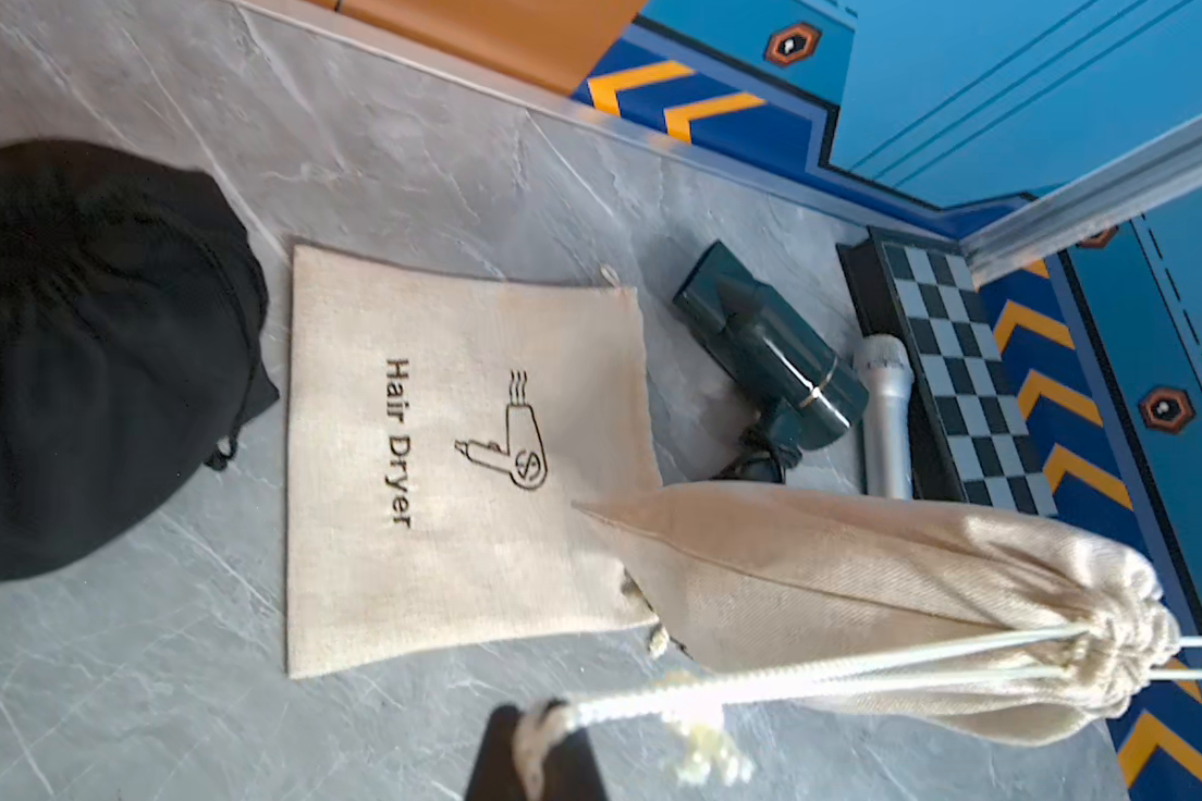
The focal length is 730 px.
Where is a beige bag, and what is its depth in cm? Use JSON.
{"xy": [469, 391], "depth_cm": 45.0}
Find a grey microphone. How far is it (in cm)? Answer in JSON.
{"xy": [883, 359], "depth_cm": 62.8}
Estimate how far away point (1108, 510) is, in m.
0.762
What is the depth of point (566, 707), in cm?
9.1
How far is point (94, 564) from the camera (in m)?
0.326
